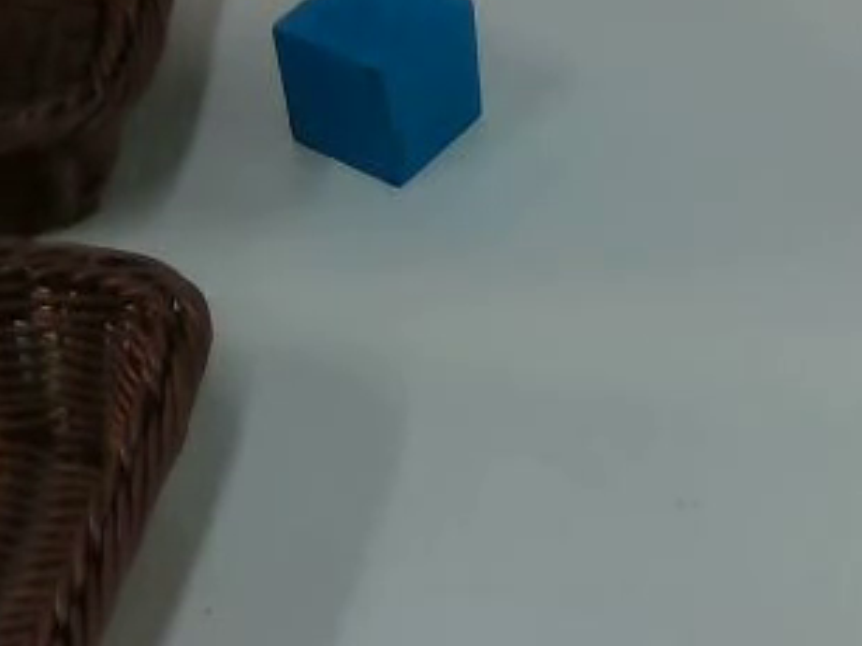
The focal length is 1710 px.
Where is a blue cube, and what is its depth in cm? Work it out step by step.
Position in the image: (380, 49)
Edge pixels: (279, 23), (479, 112)
Span in the image = sqrt((479 - 279)^2 + (112 - 23)^2) = 219 px
Physical span ≈ 7.6 cm
Distance from the camera = focal length * physical span / span in the image = 1710 * 7.6 / 219 = 59.3 cm
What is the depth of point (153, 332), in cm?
45.8
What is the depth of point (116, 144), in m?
0.56
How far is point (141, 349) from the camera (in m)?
0.46
